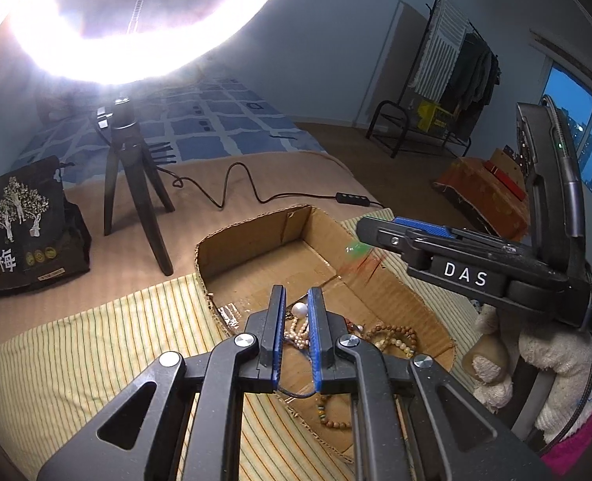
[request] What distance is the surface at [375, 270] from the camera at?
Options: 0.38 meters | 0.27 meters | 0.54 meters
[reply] 0.27 meters
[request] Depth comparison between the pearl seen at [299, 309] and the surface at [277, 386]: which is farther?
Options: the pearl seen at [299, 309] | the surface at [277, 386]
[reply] the pearl seen at [299, 309]
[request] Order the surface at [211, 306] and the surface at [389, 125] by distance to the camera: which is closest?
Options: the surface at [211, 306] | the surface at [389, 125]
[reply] the surface at [211, 306]
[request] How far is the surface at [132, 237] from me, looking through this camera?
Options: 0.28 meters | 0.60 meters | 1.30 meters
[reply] 0.28 meters
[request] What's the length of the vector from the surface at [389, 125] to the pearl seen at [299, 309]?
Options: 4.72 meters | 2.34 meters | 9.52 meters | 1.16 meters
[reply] 2.34 meters
